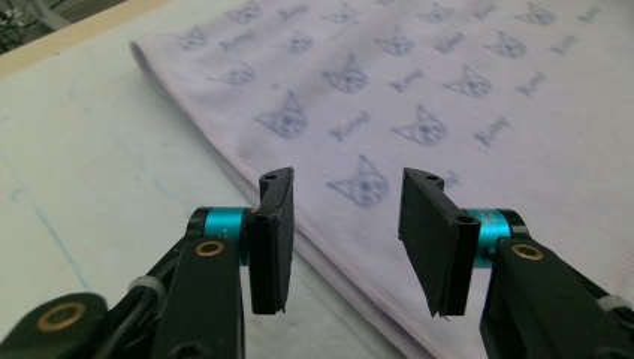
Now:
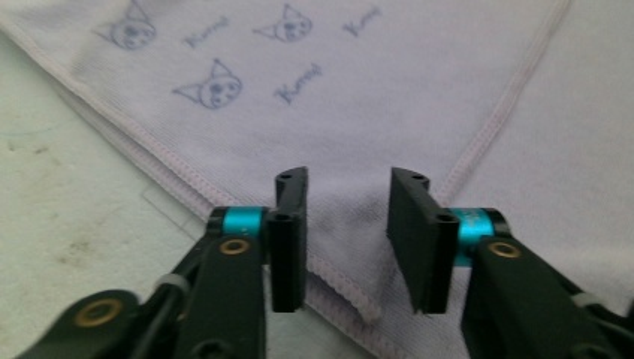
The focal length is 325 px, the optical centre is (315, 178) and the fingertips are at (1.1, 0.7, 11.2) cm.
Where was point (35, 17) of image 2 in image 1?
[209, 100]
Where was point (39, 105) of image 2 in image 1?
[207, 178]
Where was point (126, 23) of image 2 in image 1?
[284, 113]
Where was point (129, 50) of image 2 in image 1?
[286, 138]
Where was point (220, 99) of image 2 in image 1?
[368, 196]
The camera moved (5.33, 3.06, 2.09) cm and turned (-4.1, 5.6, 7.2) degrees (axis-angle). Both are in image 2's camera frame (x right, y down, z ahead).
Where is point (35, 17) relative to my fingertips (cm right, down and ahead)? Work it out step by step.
Match in image 1: (209, 100)
Lens distortion: small
Corrected for the turn = (209, 100) rotated by (4.1, -5.6, -7.2) degrees = (159, 88)
Disparity in x = 159 − 35 = 124 px
Pixels from centre = 159 − 315 = -156 px
Depth = (focal length × move right − pixels from centre × move ahead) ÷ disparity = (325 × 5.33 − (-156) × 2.09) ÷ 124 = (1732.25 − (-326.04)) ÷ 124 = 2058.29 ÷ 124 = 16.6 cm
Right of the camera ≈ -14.5 cm
Down from the camera ≈ -8.3 cm
Offset = (right, down, depth) − fingertips = (-14.5, -8.3, 16.6) − (1.1, 0.7, 11.2) = (-15.6, -9.0, 5.4) cm
Between the fingers? no
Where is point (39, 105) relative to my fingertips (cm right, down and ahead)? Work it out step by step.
Match in image 1: (207, 178)
Lens distortion: small
Corrected for the turn = (207, 178) rotated by (4.1, -5.6, -7.2) degrees = (170, 170)
Disparity in x = 170 − 39 = 131 px
Pixels from centre = 170 − 315 = -145 px
Depth = (focal length × move right − pixels from centre × move ahead) ÷ disparity = (325 × 5.33 − (-145) × 2.09) ÷ 131 = (1732.25 − (-303.05)) ÷ 131 = 2035.3 ÷ 131 = 15.5 cm
Right of the camera = (x − centre x) × depth ÷ focal length = (39 − 315) × 15.5 ÷ 325 = -13.2 cm
Down from the camera = (y − centre y) × depth ÷ focal length = (105 − 178) × 15.5 ÷ 325 = -3.5 cm
Offset = (right, down, depth) − fingertips = (-13.2, -3.5, 15.5) − (1.1, 0.7, 11.2) = (-14.3, -4.2, 4.3) cm
Between the fingers? no
